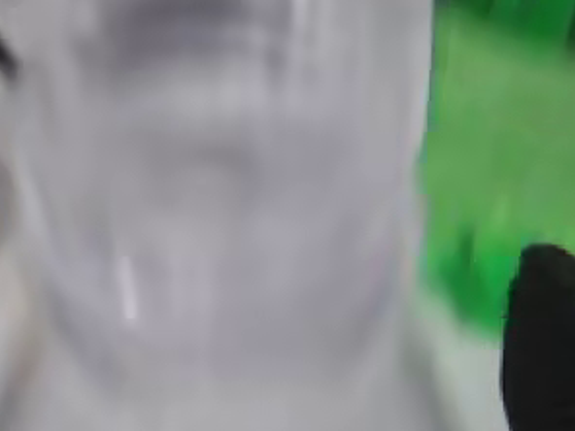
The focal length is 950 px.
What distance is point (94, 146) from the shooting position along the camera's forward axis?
0.32 m

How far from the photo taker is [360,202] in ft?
1.00

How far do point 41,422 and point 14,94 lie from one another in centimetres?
13.9

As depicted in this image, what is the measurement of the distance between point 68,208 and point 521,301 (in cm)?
20.6

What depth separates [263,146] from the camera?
32.2 centimetres

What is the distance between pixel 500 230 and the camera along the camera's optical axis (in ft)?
0.83

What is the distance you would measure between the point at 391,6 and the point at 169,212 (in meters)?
0.14

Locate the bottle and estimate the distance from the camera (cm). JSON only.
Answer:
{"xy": [204, 185], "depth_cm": 30.8}

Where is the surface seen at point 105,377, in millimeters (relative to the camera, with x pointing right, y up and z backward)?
(-48, -43, -256)

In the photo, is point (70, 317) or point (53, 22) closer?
point (70, 317)

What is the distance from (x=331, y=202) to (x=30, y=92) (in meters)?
0.12

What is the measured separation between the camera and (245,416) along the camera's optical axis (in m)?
0.25

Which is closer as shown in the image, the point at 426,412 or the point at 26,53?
the point at 426,412

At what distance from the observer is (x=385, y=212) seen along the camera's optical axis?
30.0cm

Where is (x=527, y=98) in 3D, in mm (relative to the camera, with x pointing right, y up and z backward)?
(56, 28, -223)

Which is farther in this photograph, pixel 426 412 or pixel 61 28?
pixel 61 28

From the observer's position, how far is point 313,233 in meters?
0.29

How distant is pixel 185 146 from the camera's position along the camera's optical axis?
0.32 meters
